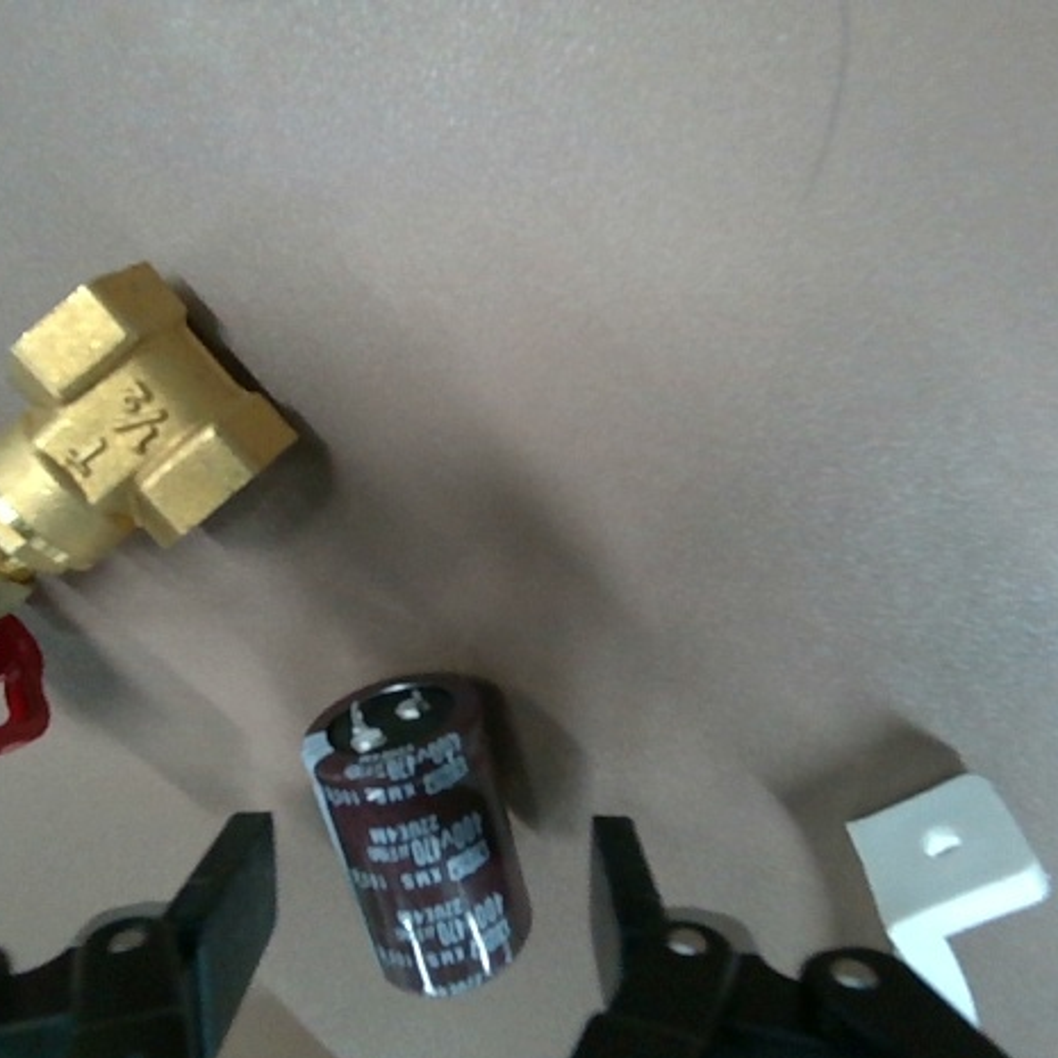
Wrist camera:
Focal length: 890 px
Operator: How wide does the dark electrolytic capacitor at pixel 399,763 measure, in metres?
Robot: 0.027 metres.
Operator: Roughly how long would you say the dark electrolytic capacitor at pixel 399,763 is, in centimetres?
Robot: 5.1 centimetres.
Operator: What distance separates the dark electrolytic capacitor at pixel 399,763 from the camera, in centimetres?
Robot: 13.3 centimetres.
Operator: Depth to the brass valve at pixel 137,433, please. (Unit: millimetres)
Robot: 121 millimetres.
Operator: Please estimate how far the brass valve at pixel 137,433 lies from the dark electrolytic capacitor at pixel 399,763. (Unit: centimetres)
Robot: 6.1 centimetres.
